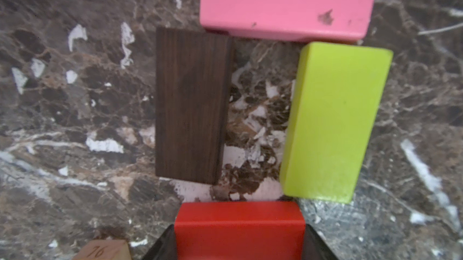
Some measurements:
1. In the image from the wrist camera, what shift lines the gripper up on the pink block seen at <306, 5>? (in inches)
Right 0.9 inches / up 3.8 inches
2. For the fingers to point straight at the lime green block seen at <342, 72>, how much horizontal and vertical travel is needed? (in inches)
Right 1.5 inches / up 3.0 inches
3. what move, relative to the hand itself, reaches the dark brown block seen at <194, 55>
(in inches)
Left 0.7 inches / up 3.2 inches / forward 0.5 inches
4. how far should the hand go to the side and up or down to be in front of the marble seen at <416, 237>
(in inches)
Right 3.8 inches / down 0.2 inches
5. Along the line the hand is pointing, how far ahead of the fingertips does the lime green block seen at <342, 72> lie? (in inches)
0.3 inches
6. How much more forward travel do the fingers need to be level with the pink block seen at <306, 5>? (in inches)
0.5 inches
